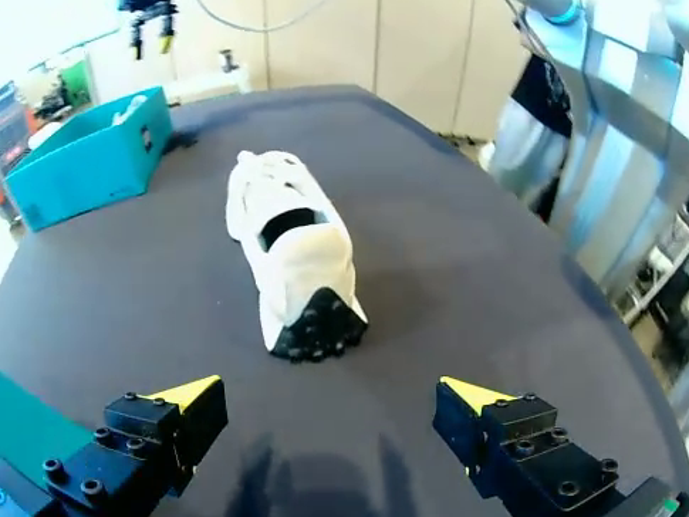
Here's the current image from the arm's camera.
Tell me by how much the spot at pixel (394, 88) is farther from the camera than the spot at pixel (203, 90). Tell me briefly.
Depth-wise, the spot at pixel (394, 88) exceeds the spot at pixel (203, 90) by 58.3 cm.
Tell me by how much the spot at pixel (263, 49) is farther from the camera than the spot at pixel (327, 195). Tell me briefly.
Depth-wise, the spot at pixel (263, 49) exceeds the spot at pixel (327, 195) by 134.9 cm.
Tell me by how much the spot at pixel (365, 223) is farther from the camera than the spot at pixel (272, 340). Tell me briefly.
Depth-wise, the spot at pixel (365, 223) exceeds the spot at pixel (272, 340) by 14.8 cm.
